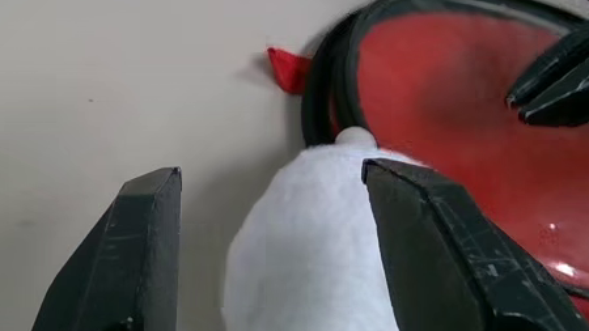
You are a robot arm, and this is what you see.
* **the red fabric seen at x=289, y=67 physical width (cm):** 1.7
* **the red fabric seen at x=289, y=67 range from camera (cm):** 24.0
